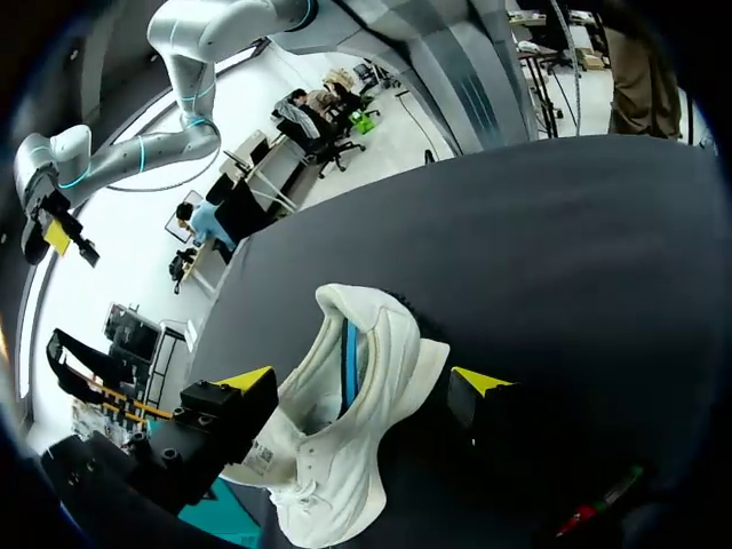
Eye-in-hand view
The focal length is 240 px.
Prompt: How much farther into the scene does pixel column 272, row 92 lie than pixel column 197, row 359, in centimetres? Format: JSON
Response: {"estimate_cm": 245.2}

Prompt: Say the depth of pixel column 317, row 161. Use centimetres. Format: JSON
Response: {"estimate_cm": 324.1}

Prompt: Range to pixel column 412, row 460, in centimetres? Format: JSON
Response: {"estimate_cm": 17.2}

